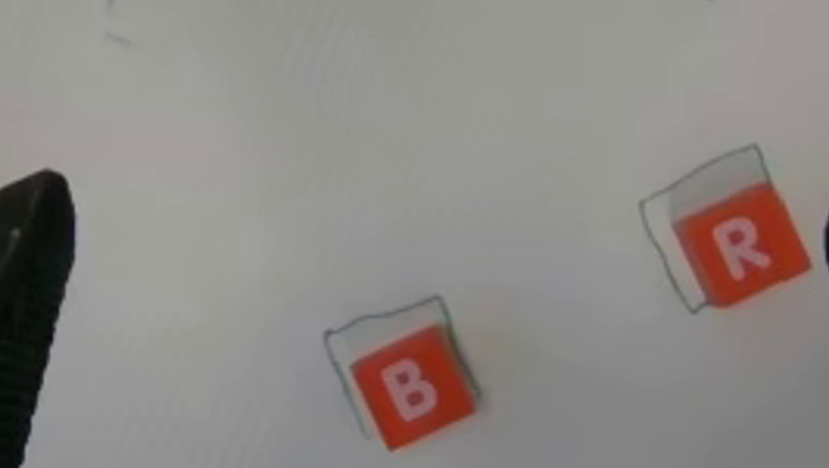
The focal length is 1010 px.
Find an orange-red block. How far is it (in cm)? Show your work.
Location: (416, 388)
Edges: (369, 408), (462, 364)
Apparent span = √((462 - 369)² + (408 - 364)²) = 103 px
Real span ≈ 3.2 cm
Depth = focal length · real span / apparent span = 1010 · 3.2 / 103 = 31.4 cm
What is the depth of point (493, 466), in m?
0.322
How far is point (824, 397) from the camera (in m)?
0.318
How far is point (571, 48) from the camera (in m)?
0.321
